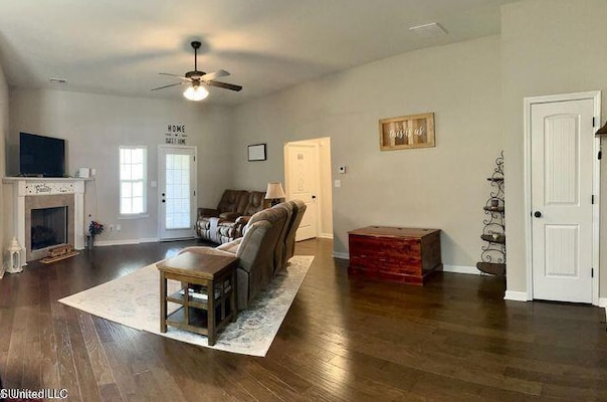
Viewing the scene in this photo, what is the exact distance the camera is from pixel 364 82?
5.71 metres

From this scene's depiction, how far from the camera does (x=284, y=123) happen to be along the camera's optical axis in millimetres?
7157

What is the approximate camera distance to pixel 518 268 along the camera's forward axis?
386 cm

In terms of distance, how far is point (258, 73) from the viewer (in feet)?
19.9

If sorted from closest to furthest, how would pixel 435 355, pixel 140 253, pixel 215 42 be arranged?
pixel 435 355
pixel 215 42
pixel 140 253

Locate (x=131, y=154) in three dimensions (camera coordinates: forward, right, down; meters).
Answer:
(7.70, -3.57, -0.97)

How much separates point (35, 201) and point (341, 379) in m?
5.98

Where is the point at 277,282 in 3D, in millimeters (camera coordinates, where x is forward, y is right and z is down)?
(4578, -315, 1004)

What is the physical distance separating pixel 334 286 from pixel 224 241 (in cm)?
316

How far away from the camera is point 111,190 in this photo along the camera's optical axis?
746 centimetres

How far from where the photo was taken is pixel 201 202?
27.7 ft

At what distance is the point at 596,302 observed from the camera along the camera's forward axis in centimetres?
356

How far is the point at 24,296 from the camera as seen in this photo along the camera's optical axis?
409cm

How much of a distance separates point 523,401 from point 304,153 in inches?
245

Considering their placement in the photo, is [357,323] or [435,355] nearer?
[435,355]

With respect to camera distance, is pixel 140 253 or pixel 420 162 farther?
pixel 140 253

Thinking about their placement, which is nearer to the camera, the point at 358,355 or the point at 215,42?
the point at 358,355

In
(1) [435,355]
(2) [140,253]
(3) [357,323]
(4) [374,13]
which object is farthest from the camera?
(2) [140,253]

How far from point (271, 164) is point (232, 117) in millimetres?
1864

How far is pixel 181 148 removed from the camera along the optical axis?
8.17m

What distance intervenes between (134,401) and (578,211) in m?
4.00

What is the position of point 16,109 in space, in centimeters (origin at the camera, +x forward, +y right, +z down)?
(656, -508, -163)

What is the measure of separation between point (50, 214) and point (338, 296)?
5558mm
